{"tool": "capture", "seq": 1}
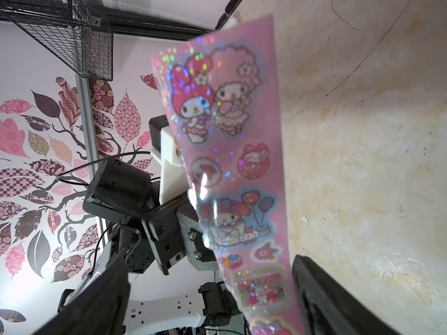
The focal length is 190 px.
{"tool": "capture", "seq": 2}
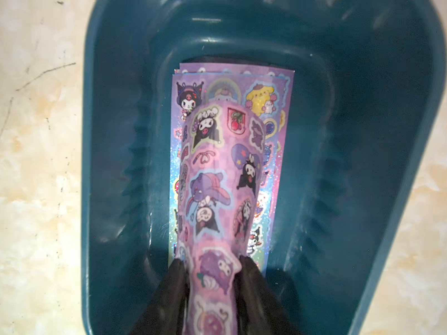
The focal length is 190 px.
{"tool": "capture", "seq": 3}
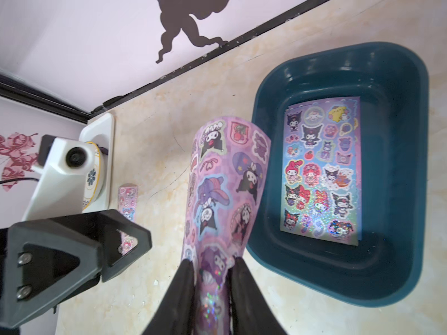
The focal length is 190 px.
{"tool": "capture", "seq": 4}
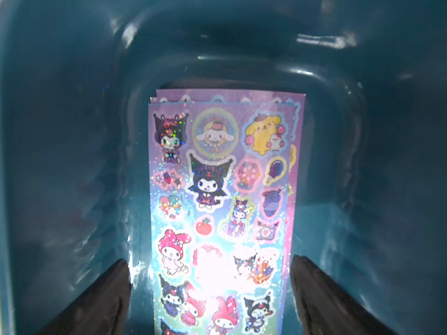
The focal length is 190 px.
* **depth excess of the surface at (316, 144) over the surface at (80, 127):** 3 cm
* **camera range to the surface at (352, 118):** 11 cm
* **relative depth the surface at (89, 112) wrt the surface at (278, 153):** -3 cm
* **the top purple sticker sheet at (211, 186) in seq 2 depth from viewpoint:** 10 cm
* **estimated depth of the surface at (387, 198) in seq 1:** 22 cm
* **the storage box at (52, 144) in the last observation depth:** 7 cm
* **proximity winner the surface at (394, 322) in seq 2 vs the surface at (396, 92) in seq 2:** the surface at (396, 92) in seq 2
